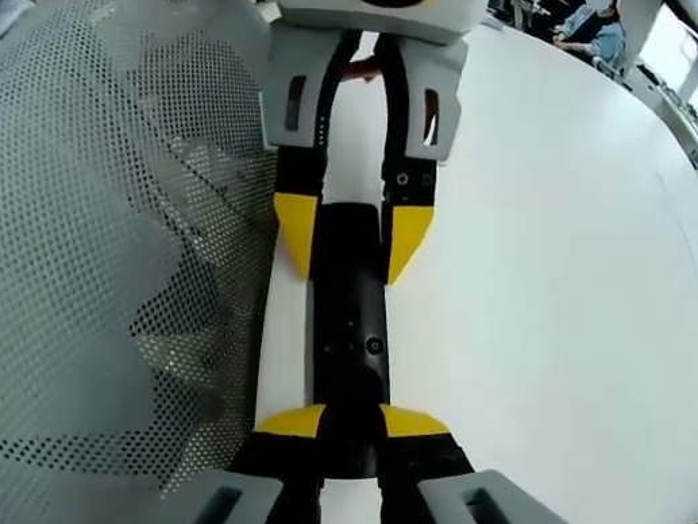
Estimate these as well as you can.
Estimate how far from the lens the spot at pixel <280, 305> is. Answer in metres.

The z-distance from the camera to the spot at pixel <280, 305> is 0.154 m.

Depth estimate for the spot at pixel <570, 178>, please. Answer in metres.

The camera is separated from the spot at pixel <570, 178> by 0.204 m.

distance the spot at pixel <304, 363> and the spot at pixel <384, 323>
Answer in metres.

The vector from the spot at pixel <304, 363> to the spot at pixel <384, 323> has a length of 0.047 m.

What is the depth value of the spot at pixel <536, 139>? Answer in metres.

The z-distance from the camera to the spot at pixel <536, 139> is 0.224 m.

Would you say the spot at pixel <304, 363> is behind the spot at pixel <516, 241>, depth-wise, from the camera's view?

no

Distance from camera to the spot at pixel <384, 323>: does it exceed 0.2 m?

no

Depth of the spot at pixel <473, 334> from the viewer? Answer in metres.

Seen from the camera, the spot at pixel <473, 334> lies at a depth of 0.147 m.

Measure the spot at pixel <516, 241> to the spot at pixel <536, 139>, straight line. Answer in metres.

In the real scene, the spot at pixel <516, 241> and the spot at pixel <536, 139> are separated by 0.144 m, point to point.

